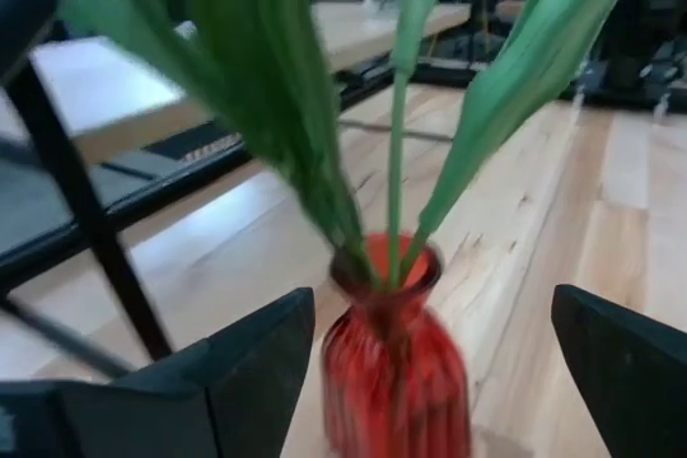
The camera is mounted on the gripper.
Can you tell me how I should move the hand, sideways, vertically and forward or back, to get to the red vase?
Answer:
left 12 mm, then down 42 mm, then forward 20 mm
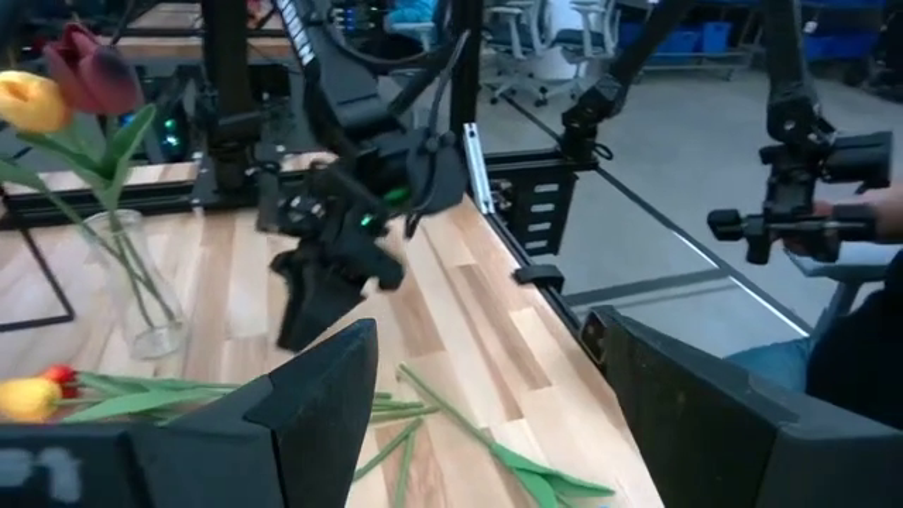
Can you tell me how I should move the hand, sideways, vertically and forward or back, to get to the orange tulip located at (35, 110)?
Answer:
left 235 mm, then up 47 mm, then forward 157 mm
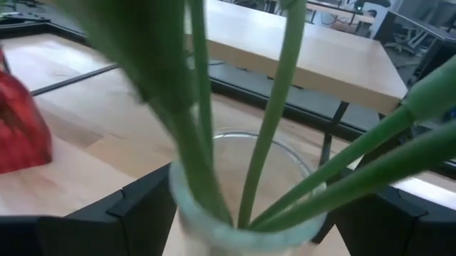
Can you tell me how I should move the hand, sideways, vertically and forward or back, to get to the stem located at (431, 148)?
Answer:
right 23 mm, then up 39 mm, then back 61 mm
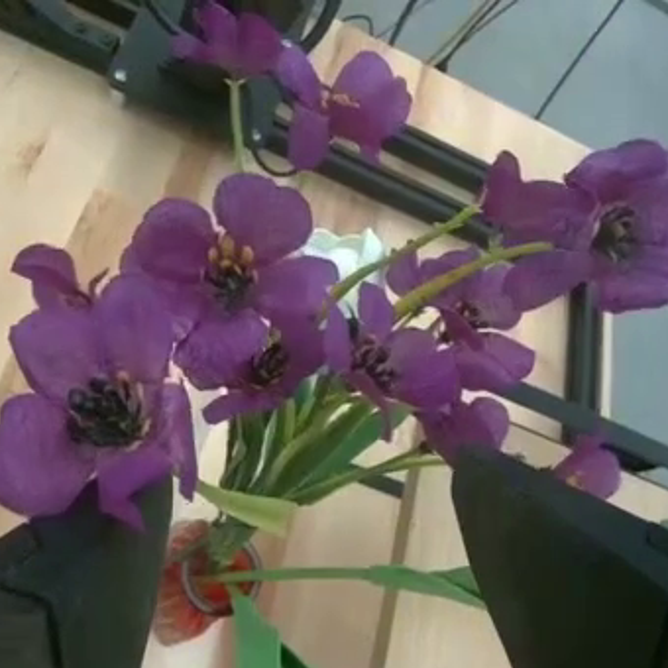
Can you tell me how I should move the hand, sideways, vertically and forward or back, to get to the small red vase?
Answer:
left 40 mm, then down 160 mm, then forward 147 mm
